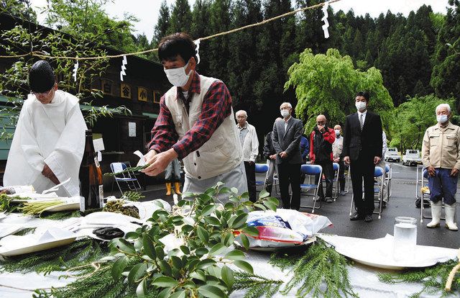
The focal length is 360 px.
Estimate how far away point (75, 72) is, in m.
5.123
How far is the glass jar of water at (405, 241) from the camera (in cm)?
107.2
